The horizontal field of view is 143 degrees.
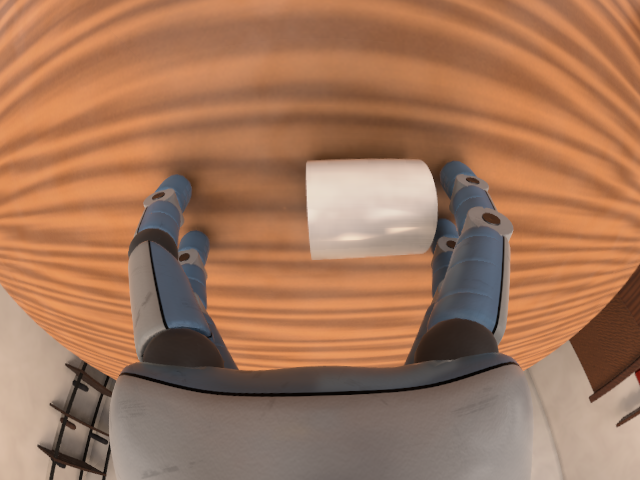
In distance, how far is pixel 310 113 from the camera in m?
0.11

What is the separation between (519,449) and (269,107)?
0.14 meters

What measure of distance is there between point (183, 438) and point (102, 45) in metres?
0.17

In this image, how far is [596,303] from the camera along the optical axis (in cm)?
25.5

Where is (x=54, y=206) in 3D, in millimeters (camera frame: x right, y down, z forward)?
(-212, -27, 125)

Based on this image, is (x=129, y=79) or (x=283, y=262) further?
(x=283, y=262)

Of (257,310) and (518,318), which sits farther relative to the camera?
(518,318)

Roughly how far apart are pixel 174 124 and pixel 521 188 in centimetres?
20.8

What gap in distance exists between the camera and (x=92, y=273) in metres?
0.17

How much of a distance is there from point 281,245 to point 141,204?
9.4cm

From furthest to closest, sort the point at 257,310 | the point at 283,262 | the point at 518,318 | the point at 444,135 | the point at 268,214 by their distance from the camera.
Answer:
the point at 518,318 → the point at 257,310 → the point at 283,262 → the point at 268,214 → the point at 444,135

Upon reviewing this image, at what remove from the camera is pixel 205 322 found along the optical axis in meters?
0.06

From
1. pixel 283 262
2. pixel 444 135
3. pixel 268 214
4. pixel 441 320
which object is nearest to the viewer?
pixel 441 320

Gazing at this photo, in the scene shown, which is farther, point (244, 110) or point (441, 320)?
point (244, 110)

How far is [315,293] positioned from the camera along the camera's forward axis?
7.17 inches

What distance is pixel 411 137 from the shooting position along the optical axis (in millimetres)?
114

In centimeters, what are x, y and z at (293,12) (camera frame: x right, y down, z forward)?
(-1.1, -9.5, 7.8)

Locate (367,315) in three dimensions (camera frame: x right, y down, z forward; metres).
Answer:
(0.039, 0.062, 0.201)

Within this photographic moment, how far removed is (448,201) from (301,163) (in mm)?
87

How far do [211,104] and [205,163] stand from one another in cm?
3.1

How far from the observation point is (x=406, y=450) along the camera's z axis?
0.02 metres

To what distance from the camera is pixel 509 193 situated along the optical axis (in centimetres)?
13.3

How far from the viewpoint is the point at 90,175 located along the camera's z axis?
11.5cm
